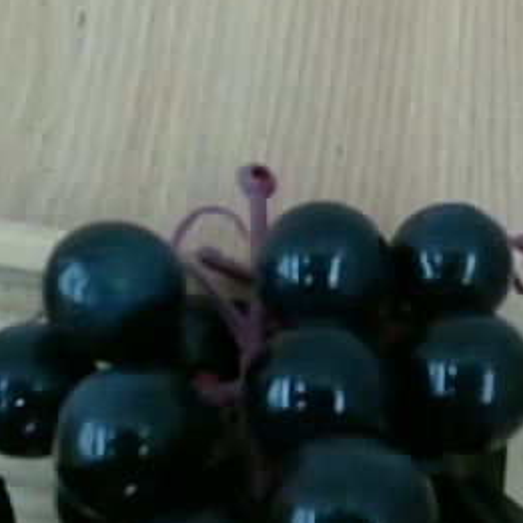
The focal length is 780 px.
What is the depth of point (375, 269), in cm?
10.8
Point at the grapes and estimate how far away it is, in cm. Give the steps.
Location: (275, 377)
Endpoints: (246, 405), (384, 371)
Apparent size = sqrt((384 - 246)^2 + (405 - 371)^2) = 142 px
Real size: about 1.8 cm
Depth = focal length * real size / apparent size = 780 * 1.8 / 142 = 9.9 cm
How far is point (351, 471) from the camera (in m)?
0.086
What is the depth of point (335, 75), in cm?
16.8
